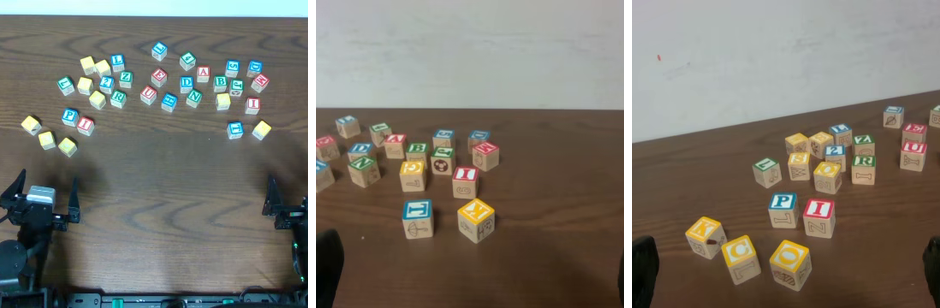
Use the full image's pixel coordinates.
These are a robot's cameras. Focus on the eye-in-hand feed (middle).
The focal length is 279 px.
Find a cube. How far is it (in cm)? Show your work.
Position in the image: (394, 140)
Edges: (393, 159), (395, 133)
Span in the image = √((395 − 393)² + (159 − 133)²) = 26 px
Actual span ≈ 4.2 cm
Distance = focal length × actual span / span in the image = 279 × 4.2 / 26 = 45.1 cm
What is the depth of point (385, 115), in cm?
59.7
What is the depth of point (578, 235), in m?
0.313
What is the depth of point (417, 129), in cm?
54.0
